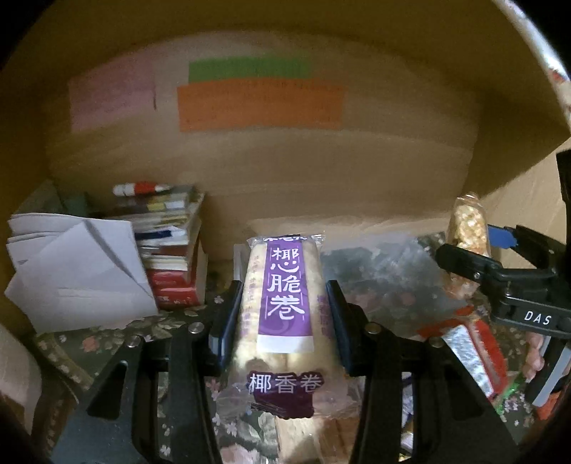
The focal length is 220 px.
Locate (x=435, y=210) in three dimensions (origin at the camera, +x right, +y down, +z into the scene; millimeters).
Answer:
(310, -42, 374)

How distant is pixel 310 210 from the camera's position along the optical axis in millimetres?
328

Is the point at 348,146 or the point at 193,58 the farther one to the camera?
the point at 348,146

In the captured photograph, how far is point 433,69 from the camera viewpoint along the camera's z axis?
20.5 centimetres

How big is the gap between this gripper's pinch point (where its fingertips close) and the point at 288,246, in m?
0.026

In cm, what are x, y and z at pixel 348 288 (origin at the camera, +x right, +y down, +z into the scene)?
(9.1, 8.3, 30.3)

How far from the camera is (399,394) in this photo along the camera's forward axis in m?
0.043

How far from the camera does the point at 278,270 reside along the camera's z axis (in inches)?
4.52

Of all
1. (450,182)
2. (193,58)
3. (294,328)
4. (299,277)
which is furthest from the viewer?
(450,182)

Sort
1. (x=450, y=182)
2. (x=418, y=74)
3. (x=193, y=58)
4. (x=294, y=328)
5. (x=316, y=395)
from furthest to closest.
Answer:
1. (x=450, y=182)
2. (x=418, y=74)
3. (x=193, y=58)
4. (x=294, y=328)
5. (x=316, y=395)

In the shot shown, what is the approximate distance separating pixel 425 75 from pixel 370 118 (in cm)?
12.6

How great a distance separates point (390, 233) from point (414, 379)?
365mm

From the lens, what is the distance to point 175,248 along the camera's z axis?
8.10 inches

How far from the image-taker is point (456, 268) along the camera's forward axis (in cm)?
11.3

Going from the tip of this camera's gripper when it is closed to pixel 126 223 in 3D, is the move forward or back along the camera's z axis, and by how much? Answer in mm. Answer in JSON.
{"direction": "forward", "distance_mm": 23}

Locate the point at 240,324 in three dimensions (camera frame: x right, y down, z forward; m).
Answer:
(-0.020, 0.041, 0.089)

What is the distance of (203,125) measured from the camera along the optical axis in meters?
0.227

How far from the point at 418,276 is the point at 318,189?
0.736ft

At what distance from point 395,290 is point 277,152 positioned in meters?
0.262

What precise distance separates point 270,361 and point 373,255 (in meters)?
0.318

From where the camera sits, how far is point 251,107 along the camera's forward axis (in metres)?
0.226

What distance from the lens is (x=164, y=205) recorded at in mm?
227

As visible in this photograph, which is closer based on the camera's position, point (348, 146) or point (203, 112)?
point (203, 112)

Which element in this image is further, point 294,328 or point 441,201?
point 441,201

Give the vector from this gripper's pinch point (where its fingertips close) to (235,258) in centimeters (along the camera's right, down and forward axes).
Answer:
(-5.5, -0.5, 10.6)

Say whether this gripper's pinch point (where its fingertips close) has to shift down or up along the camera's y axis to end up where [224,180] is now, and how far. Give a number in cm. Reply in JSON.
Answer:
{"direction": "up", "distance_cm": 10.1}

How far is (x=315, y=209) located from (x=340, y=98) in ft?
0.541
